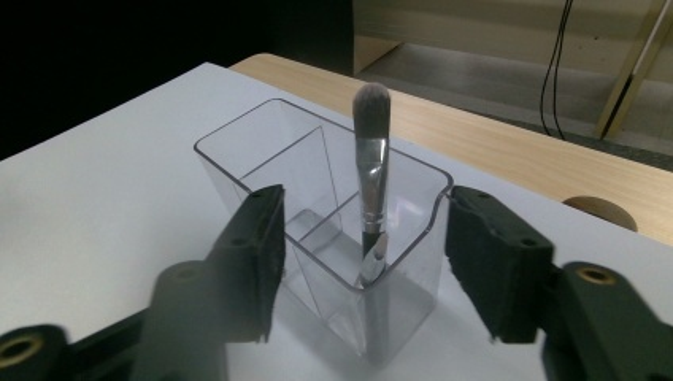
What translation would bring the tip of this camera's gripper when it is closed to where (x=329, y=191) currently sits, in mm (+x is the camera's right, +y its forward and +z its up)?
(-13, 111, 6)

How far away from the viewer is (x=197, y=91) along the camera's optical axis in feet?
1.546

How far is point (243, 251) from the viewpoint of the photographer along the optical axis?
0.068 meters

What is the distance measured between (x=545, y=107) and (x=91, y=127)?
1.448 m

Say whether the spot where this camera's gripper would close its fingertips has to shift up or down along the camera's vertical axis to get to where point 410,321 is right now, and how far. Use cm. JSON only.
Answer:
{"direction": "down", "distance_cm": 6.2}

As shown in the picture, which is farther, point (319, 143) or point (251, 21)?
point (251, 21)

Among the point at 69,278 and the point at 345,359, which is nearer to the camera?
the point at 345,359

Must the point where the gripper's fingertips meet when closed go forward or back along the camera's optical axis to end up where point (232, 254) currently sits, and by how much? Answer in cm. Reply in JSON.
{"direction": "back", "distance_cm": 4.4}

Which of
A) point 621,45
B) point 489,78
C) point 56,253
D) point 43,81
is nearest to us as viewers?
point 56,253

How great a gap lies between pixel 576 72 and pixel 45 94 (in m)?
1.691

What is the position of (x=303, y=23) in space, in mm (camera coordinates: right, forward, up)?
(-100, 1077, 523)

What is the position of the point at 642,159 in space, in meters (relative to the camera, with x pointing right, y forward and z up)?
(0.980, 1.095, 0.096)

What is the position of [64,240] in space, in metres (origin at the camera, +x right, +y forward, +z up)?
(-0.236, 0.298, -0.044)

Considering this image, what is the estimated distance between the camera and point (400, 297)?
0.498 feet

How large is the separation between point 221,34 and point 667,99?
1483mm

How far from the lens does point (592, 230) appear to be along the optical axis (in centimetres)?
22.4

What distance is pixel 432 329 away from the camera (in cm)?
19.6

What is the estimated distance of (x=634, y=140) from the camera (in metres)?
1.172

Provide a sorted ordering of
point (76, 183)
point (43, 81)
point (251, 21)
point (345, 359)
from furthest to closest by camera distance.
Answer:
1. point (251, 21)
2. point (43, 81)
3. point (76, 183)
4. point (345, 359)

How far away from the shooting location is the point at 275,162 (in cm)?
18.0

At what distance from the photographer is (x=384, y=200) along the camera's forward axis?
6.50 inches

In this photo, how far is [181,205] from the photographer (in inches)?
12.07

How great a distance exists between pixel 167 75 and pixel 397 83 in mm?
1136

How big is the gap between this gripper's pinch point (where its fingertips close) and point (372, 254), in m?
0.036

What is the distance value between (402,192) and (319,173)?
0.201ft

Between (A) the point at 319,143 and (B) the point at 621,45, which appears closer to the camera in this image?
(A) the point at 319,143

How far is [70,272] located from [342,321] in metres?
0.235
